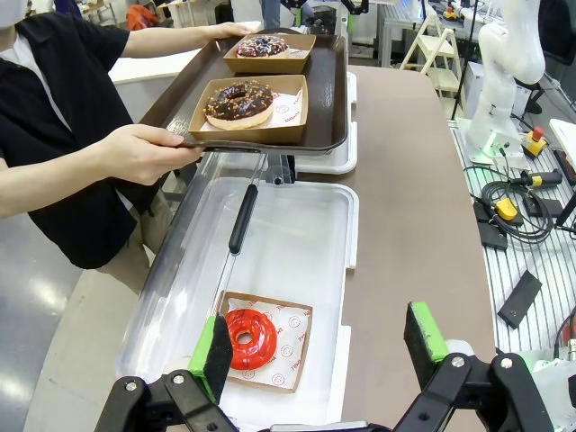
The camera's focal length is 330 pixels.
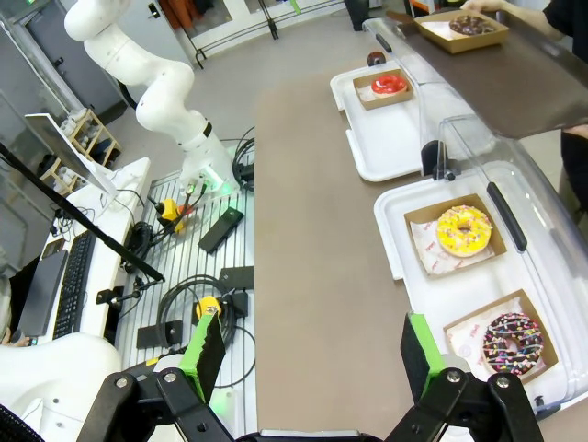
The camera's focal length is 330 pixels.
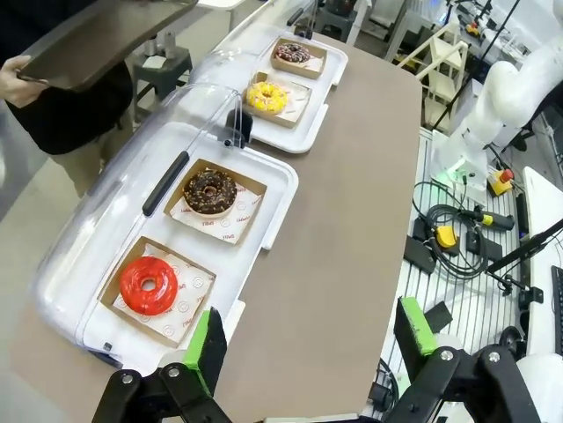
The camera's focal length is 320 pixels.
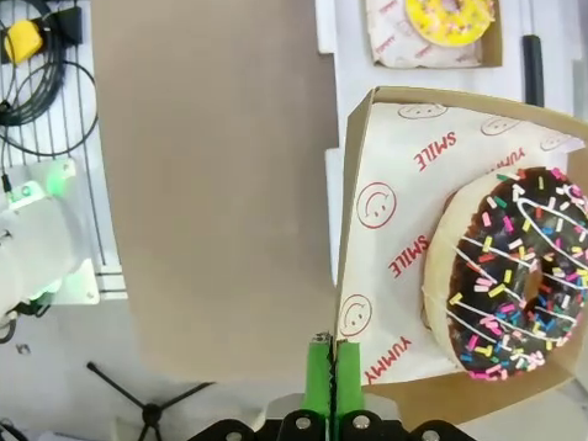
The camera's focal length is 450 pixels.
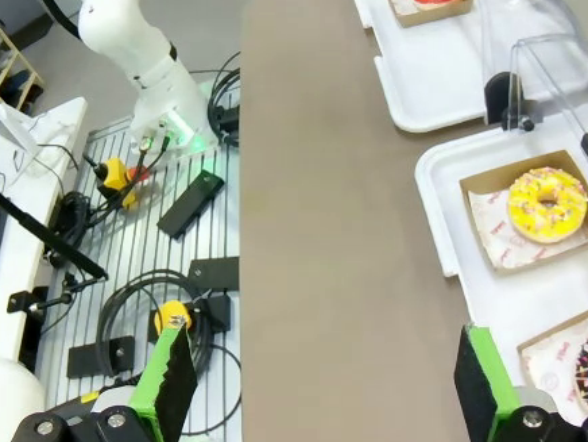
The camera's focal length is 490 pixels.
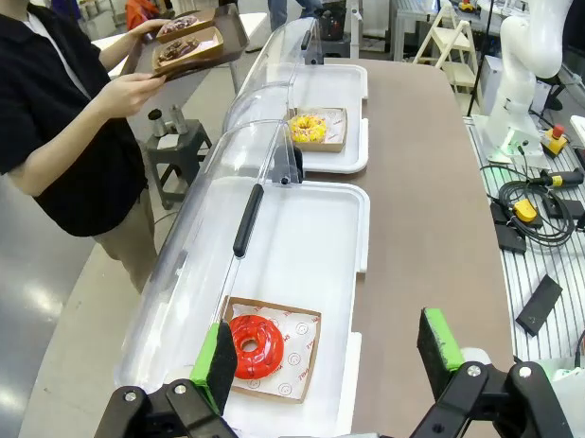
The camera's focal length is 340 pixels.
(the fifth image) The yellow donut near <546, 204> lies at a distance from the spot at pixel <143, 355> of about 26.0 in.
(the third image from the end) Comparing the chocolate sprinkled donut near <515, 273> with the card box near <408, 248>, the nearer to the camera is the chocolate sprinkled donut.
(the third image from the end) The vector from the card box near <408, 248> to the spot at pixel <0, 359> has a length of 81.1 in.
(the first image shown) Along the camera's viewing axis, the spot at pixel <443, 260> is 20.8 in out.
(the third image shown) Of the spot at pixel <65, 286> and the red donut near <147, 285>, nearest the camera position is the spot at pixel <65, 286>.
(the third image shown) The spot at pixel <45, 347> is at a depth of 15.3 in.
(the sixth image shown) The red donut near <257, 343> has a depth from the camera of 17.4 in.
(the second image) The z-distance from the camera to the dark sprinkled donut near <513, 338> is 14.7 in.
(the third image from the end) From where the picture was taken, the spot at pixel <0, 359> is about 63.5 in away.
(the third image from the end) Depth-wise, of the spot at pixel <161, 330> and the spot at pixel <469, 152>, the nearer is the spot at pixel <469, 152>.
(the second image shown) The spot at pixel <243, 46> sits 151.7 in from the camera.
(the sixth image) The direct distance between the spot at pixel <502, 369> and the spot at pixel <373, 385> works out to 7.9 in.
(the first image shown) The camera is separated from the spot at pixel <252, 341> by 17.1 in.
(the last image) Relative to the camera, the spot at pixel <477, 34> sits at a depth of 72.4 in.
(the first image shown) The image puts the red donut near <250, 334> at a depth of 17.6 in.
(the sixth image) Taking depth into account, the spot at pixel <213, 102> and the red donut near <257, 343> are 97.4 in apart.
